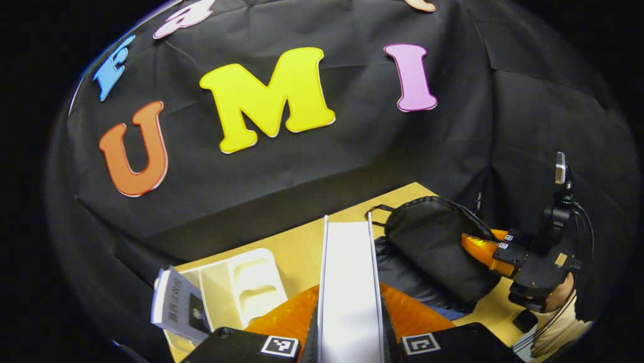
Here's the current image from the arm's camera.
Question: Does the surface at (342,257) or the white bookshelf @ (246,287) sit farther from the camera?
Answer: The white bookshelf @ (246,287).

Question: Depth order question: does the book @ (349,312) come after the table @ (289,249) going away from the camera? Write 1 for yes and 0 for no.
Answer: 0

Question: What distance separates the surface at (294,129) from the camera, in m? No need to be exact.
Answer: Roughly 0.54 m.

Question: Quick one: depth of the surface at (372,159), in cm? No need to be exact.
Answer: Roughly 64 cm.

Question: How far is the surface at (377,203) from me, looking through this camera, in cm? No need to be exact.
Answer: Roughly 74 cm.

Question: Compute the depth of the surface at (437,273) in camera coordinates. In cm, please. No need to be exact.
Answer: Roughly 30 cm.

